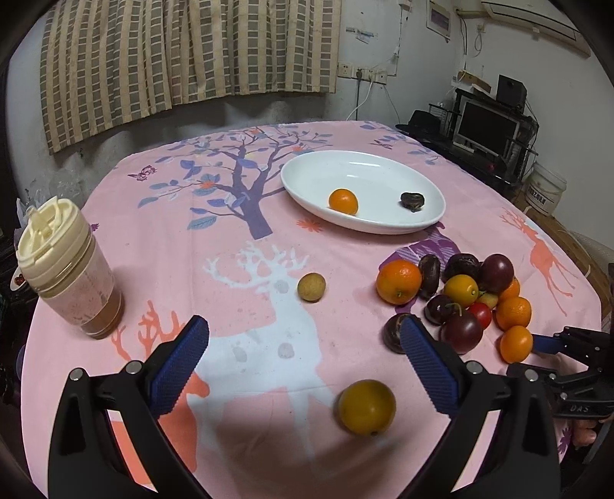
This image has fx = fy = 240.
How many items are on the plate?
Two
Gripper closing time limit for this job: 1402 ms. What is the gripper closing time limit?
1402 ms
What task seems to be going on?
Fruit on a table seems to be getting sorted onto a dish.
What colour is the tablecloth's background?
Pink
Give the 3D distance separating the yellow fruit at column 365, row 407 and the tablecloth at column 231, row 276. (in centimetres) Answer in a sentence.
My estimate is 17.1 centimeters.
